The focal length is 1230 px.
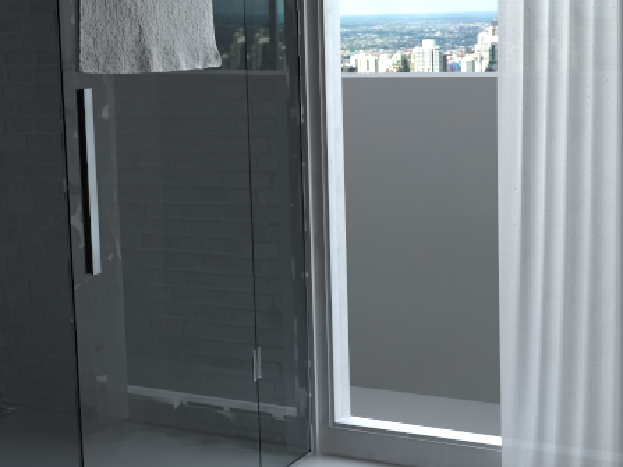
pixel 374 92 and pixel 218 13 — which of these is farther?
pixel 374 92

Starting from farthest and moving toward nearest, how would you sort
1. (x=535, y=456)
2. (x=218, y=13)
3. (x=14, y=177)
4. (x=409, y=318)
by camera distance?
1. (x=409, y=318)
2. (x=535, y=456)
3. (x=218, y=13)
4. (x=14, y=177)

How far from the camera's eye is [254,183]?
3.64 metres

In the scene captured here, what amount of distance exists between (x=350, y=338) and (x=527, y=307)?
69 cm

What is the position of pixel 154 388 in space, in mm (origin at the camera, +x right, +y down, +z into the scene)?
(-412, 403, 3238)

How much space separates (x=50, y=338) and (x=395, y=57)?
144 cm

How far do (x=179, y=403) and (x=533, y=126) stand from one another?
1.25 meters

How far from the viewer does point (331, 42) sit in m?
3.88

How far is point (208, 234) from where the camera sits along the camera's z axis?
3.43 m

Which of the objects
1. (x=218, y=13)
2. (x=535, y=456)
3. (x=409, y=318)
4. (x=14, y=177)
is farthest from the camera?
(x=409, y=318)

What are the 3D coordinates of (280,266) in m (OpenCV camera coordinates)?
(-0.09, 0.10, 3.82)

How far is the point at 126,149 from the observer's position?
306 centimetres

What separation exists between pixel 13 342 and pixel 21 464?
0.31 metres

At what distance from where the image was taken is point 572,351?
3.54 m

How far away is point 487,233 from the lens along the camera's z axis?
12.3ft

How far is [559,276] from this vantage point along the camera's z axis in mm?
3571

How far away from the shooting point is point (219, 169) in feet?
11.4

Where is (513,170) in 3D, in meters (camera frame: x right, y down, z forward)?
(0.59, -0.18, 3.57)

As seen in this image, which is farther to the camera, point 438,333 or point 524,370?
point 438,333

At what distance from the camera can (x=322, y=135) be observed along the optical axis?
390 centimetres

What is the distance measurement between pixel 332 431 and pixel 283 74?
118 centimetres

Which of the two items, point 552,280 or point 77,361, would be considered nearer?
point 77,361

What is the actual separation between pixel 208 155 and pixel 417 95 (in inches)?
29.3
